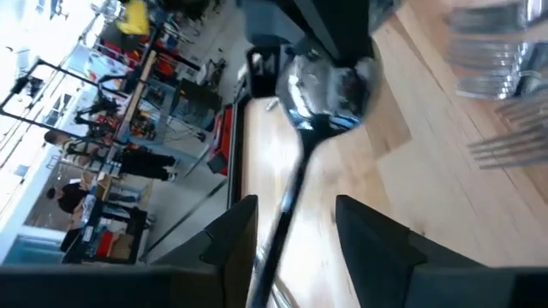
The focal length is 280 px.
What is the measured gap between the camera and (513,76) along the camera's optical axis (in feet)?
0.70

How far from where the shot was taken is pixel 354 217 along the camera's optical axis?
0.09 metres

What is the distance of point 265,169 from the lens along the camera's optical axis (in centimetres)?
48.3

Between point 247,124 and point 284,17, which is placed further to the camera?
point 247,124

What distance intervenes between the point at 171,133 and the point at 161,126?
0.25 m

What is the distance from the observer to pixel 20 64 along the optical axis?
301.1cm

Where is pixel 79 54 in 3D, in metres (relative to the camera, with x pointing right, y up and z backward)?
(-2.294, 1.192, -3.193)

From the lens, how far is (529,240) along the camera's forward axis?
17.4 cm

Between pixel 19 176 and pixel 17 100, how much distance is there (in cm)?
85.6

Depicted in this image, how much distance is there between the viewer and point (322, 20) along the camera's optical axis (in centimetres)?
9.9

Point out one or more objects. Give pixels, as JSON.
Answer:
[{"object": "spoon", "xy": [330, 90]}]

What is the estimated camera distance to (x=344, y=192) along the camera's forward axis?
0.32 meters

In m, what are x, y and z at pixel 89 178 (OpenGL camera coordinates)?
(-2.040, -0.239, -3.002)

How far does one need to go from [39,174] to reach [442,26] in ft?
13.58

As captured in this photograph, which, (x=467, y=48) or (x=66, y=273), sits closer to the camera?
(x=66, y=273)

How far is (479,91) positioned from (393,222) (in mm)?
218

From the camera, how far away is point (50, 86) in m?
3.06

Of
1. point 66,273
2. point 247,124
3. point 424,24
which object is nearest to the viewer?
point 66,273
